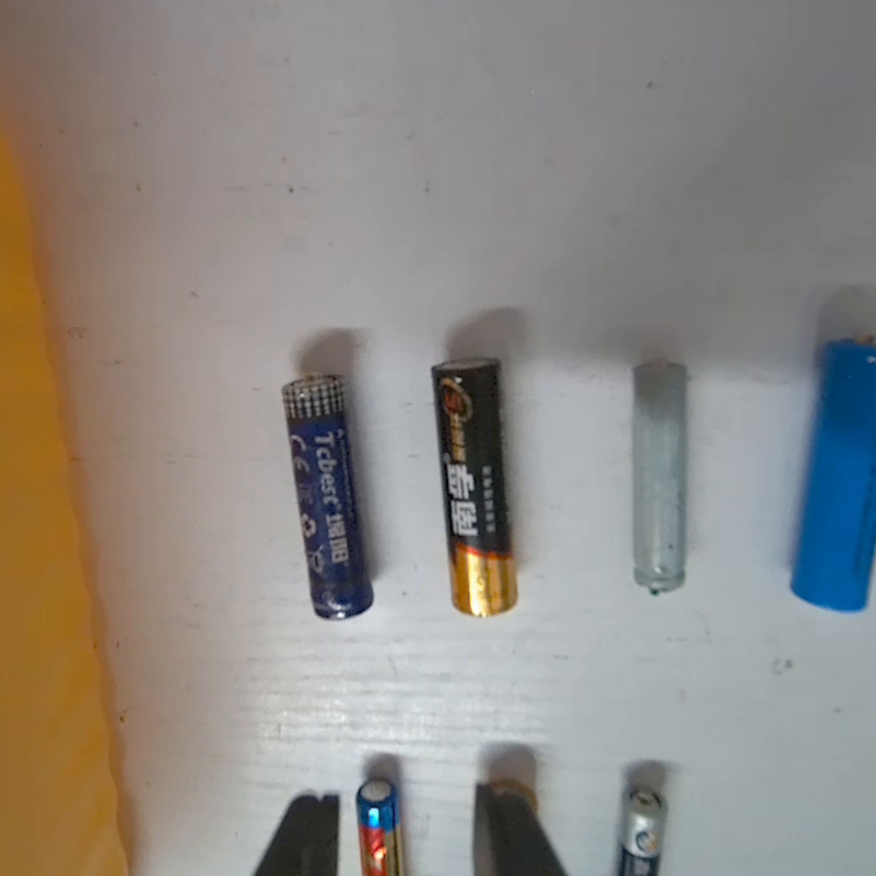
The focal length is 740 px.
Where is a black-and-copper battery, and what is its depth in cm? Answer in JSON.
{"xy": [465, 383], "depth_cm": 14.3}
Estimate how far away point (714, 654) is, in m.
0.16
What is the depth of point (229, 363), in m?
0.16
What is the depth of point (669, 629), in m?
0.16
